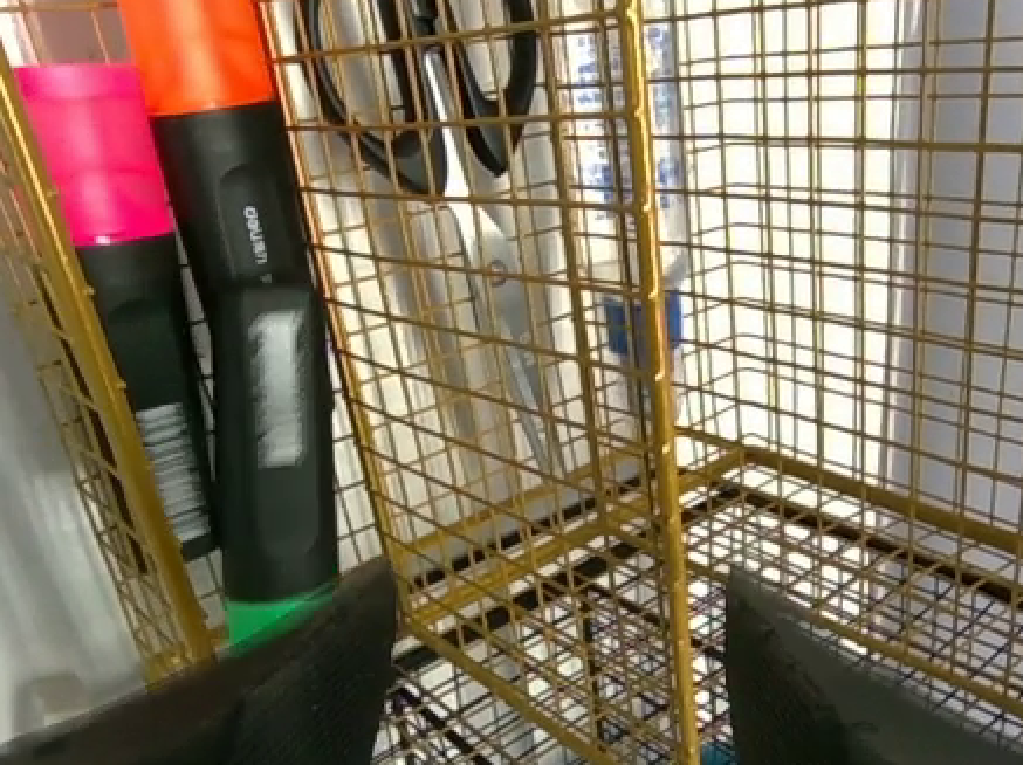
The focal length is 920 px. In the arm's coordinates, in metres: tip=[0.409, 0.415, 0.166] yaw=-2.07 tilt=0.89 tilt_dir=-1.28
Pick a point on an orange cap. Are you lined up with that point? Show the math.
Orange cap: at (190, 17)
Going straight down, the gripper lands at: (331, 462)
Gap right in the picture ≈ -0.019 m
Gap up in the picture ≈ 0.092 m
Picture right, in the arm's axes = (cos(yaw), sin(yaw)) = (cos(-2.07), sin(-2.07)) = (-0.479, -0.878)
Picture up, in the arm's axes = (-sin(yaw), cos(yaw)) = (0.878, -0.479)
Move = gap right × picture right + gap up × picture up = -0.019 × (-0.479, -0.878) + 0.092 × (0.878, -0.479) = (0.090, -0.027) m
New position = tip + move = (0.409, 0.415) + (0.090, -0.027) = (0.499, 0.388) m
Distance to move = √(0.090² + (-0.027)²) = 0.094 m
Lined up (within 0.02 m)? 0.094 ≥ 0.02, so no
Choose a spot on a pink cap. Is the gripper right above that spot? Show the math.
Pink cap: at (87, 150)
Going straight down, the gripper lands at: (331, 462)
Gap right in the picture ≈ -0.039 m
Gap up in the picture ≈ 0.068 m
Picture right, in the arm's axes = (cos(yaw), sin(yaw)) = (cos(-2.07), sin(-2.07)) = (-0.479, -0.878)
Picture up, in the arm's axes = (-sin(yaw), cos(yaw)) = (0.878, -0.479)
Move = gap right × picture right + gap up × picture up = -0.039 × (-0.479, -0.878) + 0.068 × (0.878, -0.479) = (0.078, 0.002) m
New position = tip + move = (0.409, 0.415) + (0.078, 0.002) = (0.487, 0.417) m
Distance to move = √(0.078² + 0.002²) = 0.078 m
Lined up (within 0.02 m)? 0.078 ≥ 0.02, so no
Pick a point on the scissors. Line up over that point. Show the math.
Scissors: at (431, 64)
Going straight down, the gripper lands at: (331, 462)
Gap right in the picture ≈ 0.038 m
Gap up in the picture ≈ 0.089 m
Picture right, in the arm's axes = (cos(yaw), sin(yaw)) = (cos(-2.07), sin(-2.07)) = (-0.479, -0.878)
Picture up, in the arm's axes = (-sin(yaw), cos(yaw)) = (0.878, -0.479)
Move = gap right × picture right + gap up × picture up = 0.038 × (-0.479, -0.878) + 0.089 × (0.878, -0.479) = (0.060, -0.076) m
New position = tip + move = (0.409, 0.415) + (0.060, -0.076) = (0.469, 0.339) m
Distance to move = √(0.060² + (-0.076)²) = 0.097 m
Lined up to begin with (within 0.02 m)? 0.097 ≥ 0.02, so no
